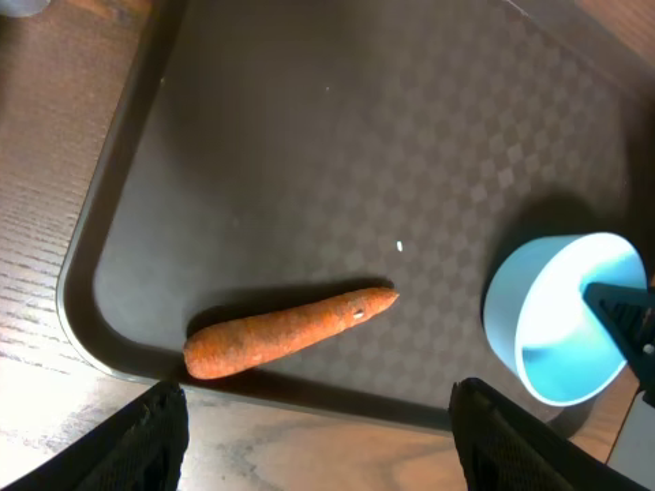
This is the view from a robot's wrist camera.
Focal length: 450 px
Question: Would pulling the small light blue bowl at (550, 341) to the left bring it closer to the centre of the photo?
Answer: yes

Question: A hand reaching in from which edge of the photo is less likely to knock the small light blue bowl at (550, 341), left or right?
Answer: left

